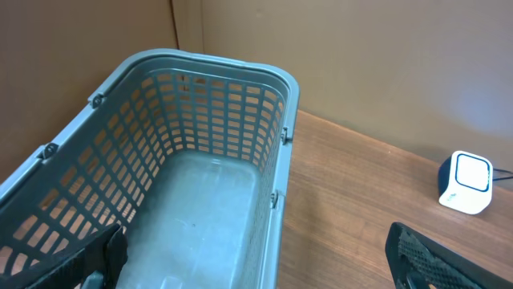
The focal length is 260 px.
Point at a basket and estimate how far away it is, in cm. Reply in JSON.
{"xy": [164, 164], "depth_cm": 60.2}
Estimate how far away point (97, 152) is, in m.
0.387
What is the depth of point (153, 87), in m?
0.502
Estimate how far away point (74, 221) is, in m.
0.362
